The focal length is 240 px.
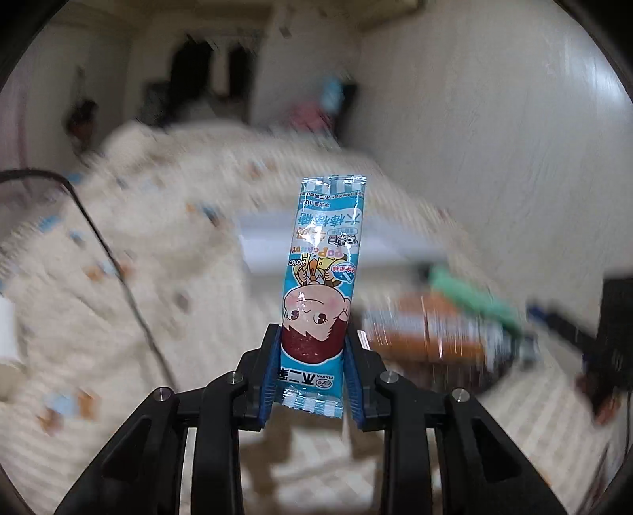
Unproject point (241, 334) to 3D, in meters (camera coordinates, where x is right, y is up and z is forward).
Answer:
(-0.056, -0.052, 0.187)

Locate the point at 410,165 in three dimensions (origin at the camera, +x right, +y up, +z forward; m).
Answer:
(0.452, 0.472, 0.955)

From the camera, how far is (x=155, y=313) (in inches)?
9.61

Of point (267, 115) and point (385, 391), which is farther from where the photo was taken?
point (267, 115)

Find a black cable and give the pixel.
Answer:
(111,254)

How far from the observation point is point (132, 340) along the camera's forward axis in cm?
20.4

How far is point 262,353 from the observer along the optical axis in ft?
0.31

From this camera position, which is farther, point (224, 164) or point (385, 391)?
point (224, 164)

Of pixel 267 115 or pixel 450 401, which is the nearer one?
pixel 450 401

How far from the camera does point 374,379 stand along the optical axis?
0.08 m

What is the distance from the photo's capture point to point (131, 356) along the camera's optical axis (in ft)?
0.61

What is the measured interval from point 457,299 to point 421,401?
0.636 feet

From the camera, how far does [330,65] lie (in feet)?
5.13

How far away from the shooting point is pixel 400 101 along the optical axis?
0.95 m

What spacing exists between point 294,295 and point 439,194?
3.003 feet

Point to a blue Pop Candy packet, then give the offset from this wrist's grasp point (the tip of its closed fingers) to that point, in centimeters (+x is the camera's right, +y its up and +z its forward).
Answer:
(325,262), offset (0.7, 3.9, -1.0)

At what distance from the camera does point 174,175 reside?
43.0cm

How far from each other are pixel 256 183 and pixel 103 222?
0.34 m

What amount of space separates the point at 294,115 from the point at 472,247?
1.40 meters
